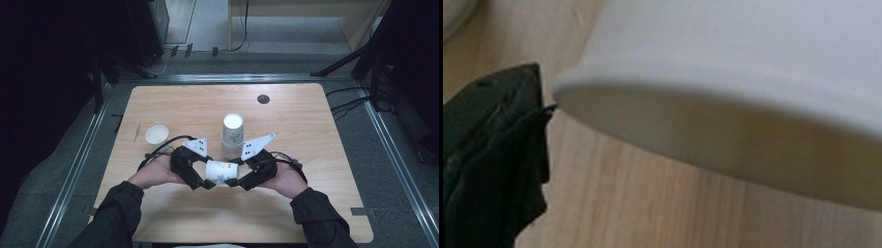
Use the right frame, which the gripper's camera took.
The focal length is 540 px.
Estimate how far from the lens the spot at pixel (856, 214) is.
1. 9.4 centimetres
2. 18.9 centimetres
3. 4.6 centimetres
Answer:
2
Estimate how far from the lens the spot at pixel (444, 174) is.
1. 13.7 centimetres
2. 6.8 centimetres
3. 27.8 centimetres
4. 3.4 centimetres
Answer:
2
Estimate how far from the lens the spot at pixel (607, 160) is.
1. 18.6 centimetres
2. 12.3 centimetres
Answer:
1
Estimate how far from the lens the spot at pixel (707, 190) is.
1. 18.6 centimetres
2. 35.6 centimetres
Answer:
1
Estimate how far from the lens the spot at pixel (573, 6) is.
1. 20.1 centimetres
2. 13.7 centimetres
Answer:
1
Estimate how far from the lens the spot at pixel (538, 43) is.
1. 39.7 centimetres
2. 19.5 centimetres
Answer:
2
